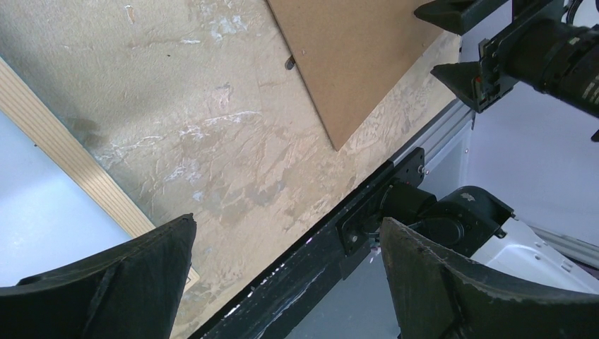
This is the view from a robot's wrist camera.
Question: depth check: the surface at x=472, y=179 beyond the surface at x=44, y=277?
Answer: Yes.

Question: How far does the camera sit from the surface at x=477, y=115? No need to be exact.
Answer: Its depth is about 23 in.

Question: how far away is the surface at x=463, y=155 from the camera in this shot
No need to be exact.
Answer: Its depth is about 25 in.

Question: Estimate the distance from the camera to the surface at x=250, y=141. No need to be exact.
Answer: 10 in or so.

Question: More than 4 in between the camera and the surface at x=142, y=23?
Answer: Yes.

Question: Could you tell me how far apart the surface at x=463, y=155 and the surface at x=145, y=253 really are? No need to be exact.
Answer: Roughly 26 in in a straight line.

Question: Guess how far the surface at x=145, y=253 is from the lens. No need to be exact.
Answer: Roughly 4 in.

